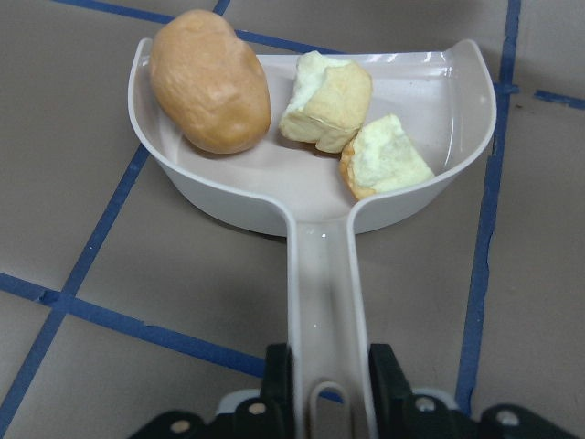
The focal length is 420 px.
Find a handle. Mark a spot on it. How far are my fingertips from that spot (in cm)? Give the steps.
Where the fingertips would meet: pixel (327, 373), depth ≈ 16.0 cm
Handle: pixel (327, 337), depth ≈ 14.9 cm
Ahead = object depth - fingertip depth = 14.9 - 16.0 = -1.1 cm
Right of the fingertips ≈ -0.1 cm
Down from the fingertips ≈ -1.6 cm
Total distance = √(ahead² + right² + down²) = √((-1.1)² + (-0.1)² + (-1.6)²) = 1.9 cm
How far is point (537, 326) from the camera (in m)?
0.25
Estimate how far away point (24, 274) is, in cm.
26.8
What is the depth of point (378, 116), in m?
0.29
